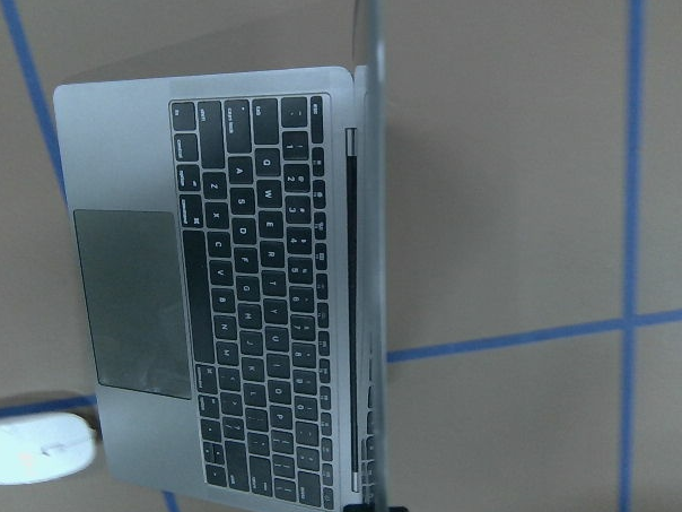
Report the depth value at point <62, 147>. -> Point <62, 147> sits 35.2 centimeters from the camera.
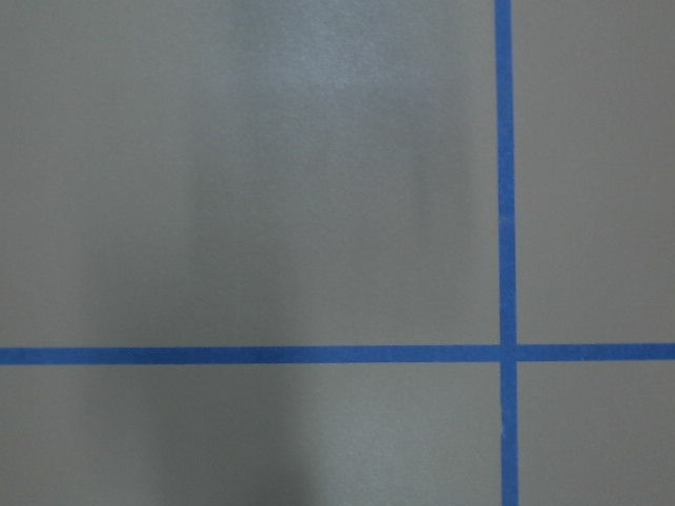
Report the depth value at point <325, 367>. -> Point <325, 367> sits 28.3 centimeters from the camera.
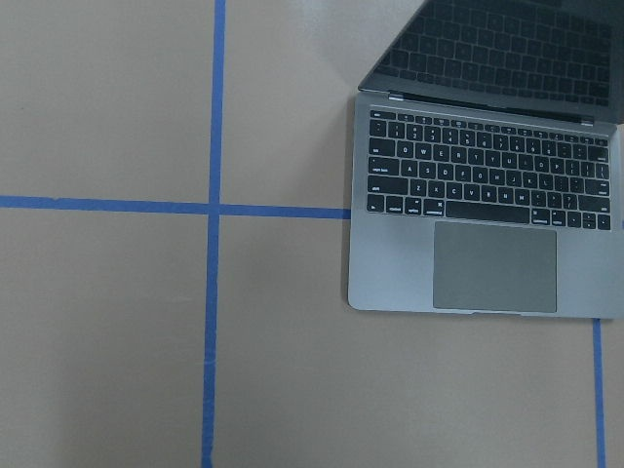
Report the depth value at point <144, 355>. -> Point <144, 355> sits 39.4 centimeters from the camera.
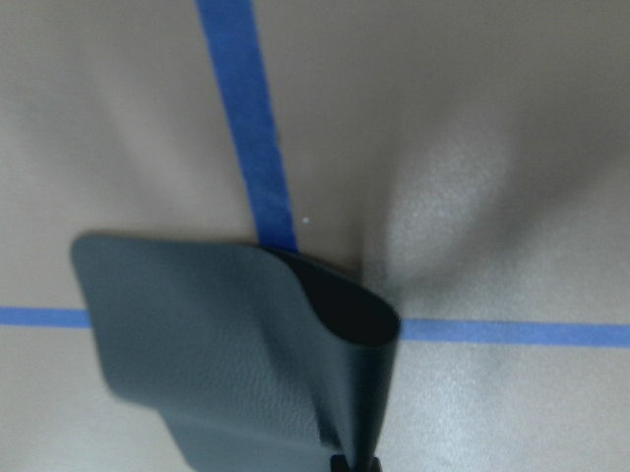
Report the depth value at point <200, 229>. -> Point <200, 229> sits 12.8 centimeters from the camera.
